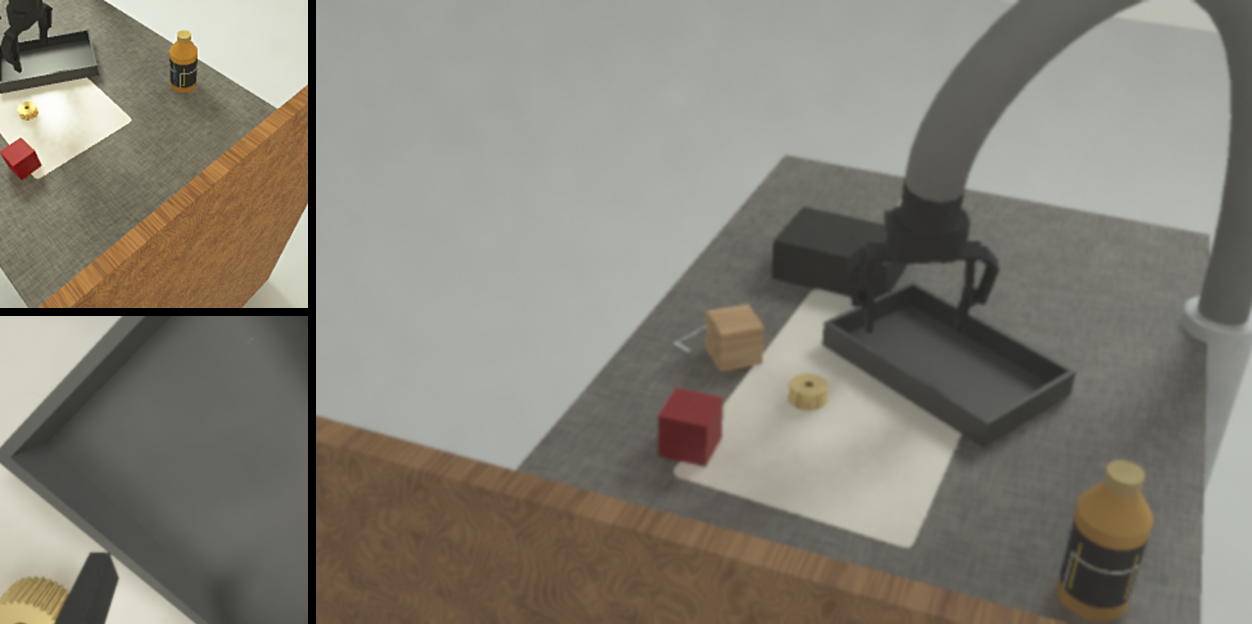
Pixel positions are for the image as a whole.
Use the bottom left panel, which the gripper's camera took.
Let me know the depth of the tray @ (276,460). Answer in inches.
I'd say 5.0 in.
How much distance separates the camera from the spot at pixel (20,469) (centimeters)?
I'd estimate 11.8 cm.
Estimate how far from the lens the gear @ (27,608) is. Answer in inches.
6.3 in.
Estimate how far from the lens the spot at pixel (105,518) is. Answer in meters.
0.133 m, roughly.
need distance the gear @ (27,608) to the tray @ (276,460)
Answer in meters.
Around 0.161 m, point to point.
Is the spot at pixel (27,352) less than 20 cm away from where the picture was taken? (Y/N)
Y.
